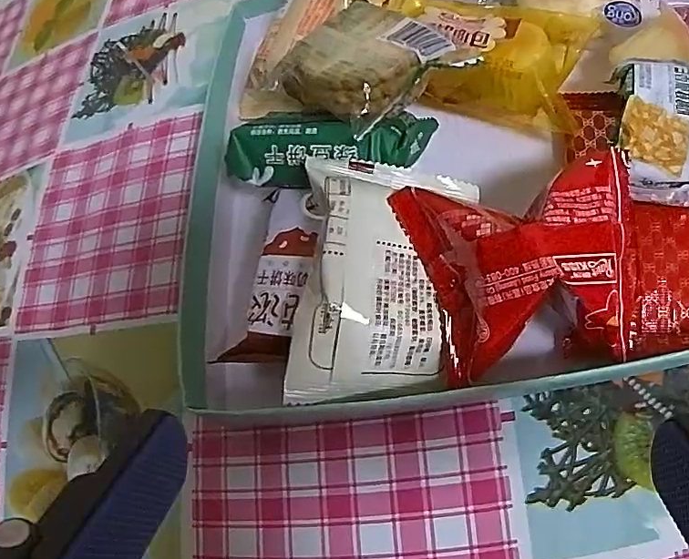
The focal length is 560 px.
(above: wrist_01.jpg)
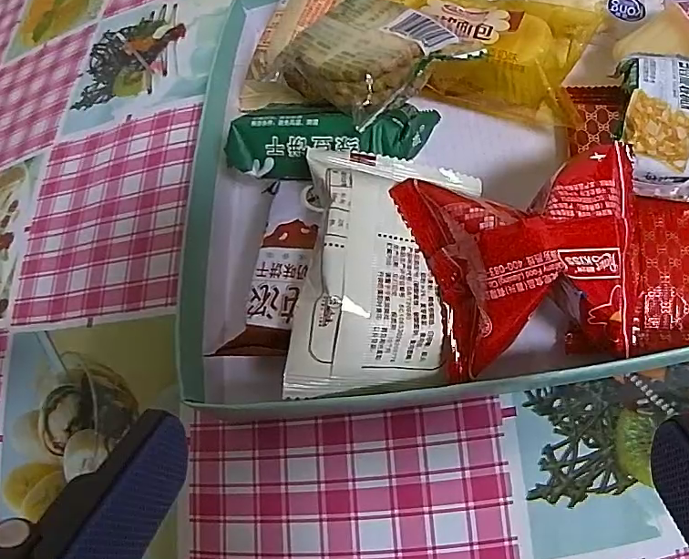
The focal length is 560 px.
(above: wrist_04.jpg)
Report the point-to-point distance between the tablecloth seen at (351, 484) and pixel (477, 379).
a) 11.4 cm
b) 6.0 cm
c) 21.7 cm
b)
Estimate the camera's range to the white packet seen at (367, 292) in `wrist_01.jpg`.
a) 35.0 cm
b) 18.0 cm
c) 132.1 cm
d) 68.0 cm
b)
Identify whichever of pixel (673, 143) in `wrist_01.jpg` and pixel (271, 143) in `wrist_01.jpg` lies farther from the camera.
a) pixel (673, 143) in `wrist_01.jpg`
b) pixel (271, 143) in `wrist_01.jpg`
b)
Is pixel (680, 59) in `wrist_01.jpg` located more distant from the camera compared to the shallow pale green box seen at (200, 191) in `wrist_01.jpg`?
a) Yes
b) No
b)
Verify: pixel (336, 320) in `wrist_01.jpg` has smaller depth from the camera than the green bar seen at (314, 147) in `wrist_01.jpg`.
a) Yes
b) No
a)
